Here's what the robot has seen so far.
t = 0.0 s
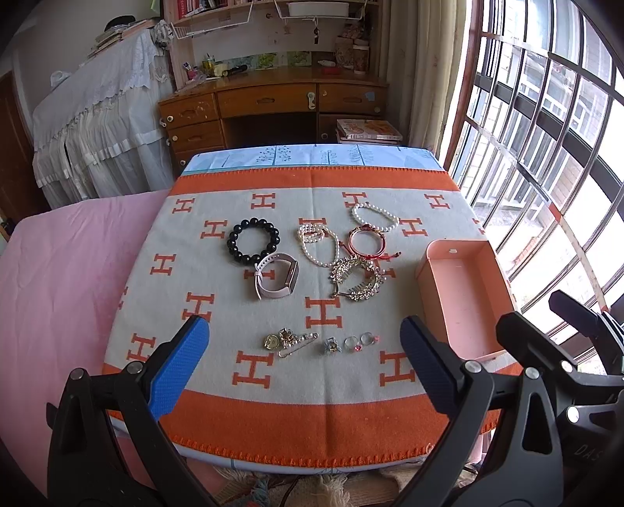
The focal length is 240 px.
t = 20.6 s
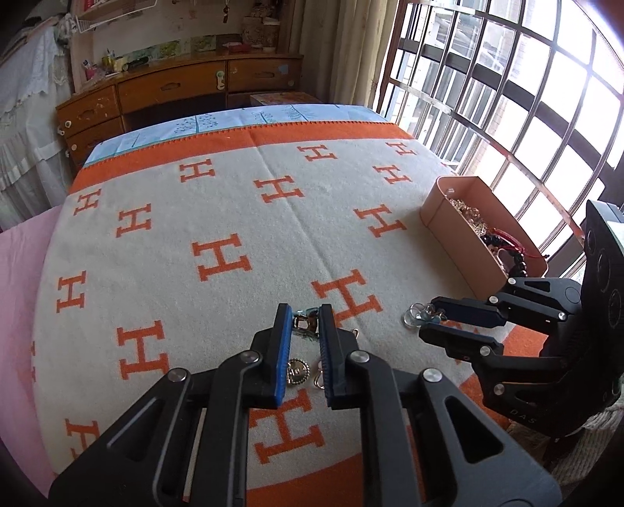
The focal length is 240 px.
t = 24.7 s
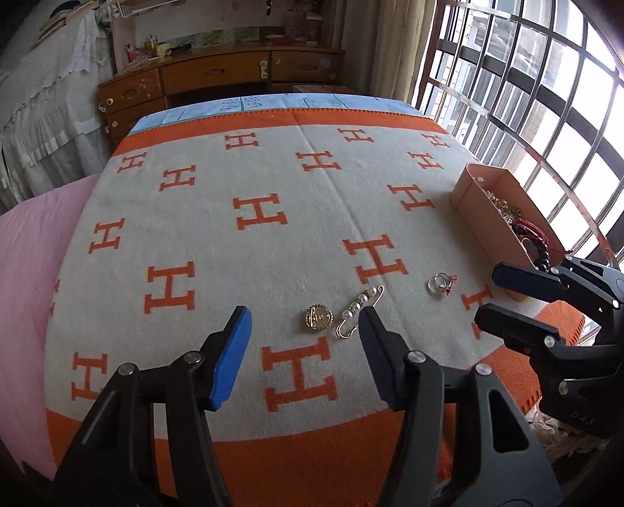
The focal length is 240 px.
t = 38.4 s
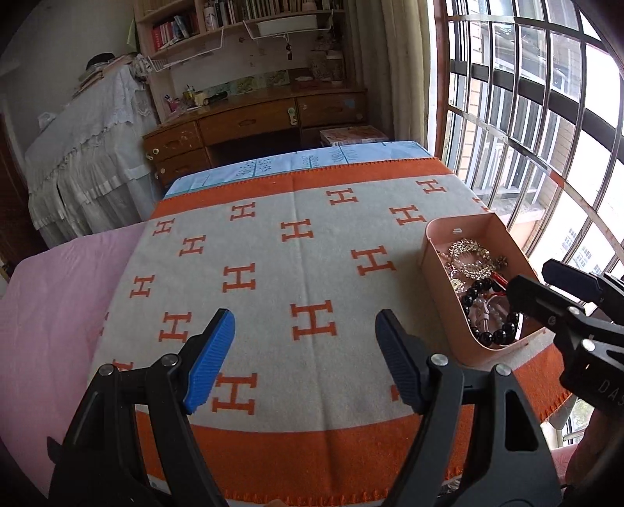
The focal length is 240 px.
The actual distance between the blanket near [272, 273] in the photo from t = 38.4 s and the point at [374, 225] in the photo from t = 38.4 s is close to 16.2 cm.
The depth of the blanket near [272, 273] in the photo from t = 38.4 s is 30.2 cm.
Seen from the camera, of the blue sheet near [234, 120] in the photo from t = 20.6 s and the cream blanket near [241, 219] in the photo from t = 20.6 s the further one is the blue sheet.
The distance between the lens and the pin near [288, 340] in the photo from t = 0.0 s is 27.6 cm.
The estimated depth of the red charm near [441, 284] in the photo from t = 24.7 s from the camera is 18.7 cm.
